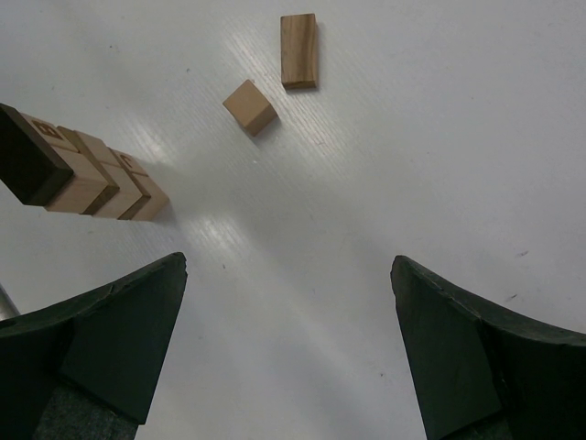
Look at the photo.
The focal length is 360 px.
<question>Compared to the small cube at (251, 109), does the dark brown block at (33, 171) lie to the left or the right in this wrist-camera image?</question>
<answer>left</answer>
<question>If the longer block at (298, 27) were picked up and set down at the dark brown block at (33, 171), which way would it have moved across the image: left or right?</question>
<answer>left</answer>
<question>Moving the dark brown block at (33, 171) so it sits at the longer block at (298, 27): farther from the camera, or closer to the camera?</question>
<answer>farther</answer>
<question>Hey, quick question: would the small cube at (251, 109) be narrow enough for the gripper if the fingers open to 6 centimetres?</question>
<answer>yep</answer>
